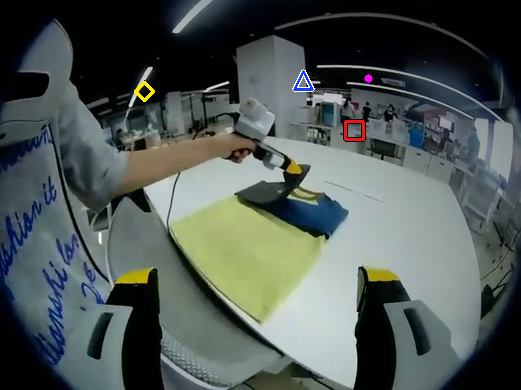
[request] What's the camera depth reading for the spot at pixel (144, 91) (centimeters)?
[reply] Around 440 centimeters.
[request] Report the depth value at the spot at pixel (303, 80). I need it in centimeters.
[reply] Around 298 centimeters.
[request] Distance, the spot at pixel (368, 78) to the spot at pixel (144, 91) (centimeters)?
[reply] Around 841 centimeters.
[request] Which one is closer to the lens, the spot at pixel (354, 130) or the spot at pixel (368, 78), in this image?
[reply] The spot at pixel (354, 130).
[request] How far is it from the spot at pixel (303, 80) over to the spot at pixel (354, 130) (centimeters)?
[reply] Around 173 centimeters.
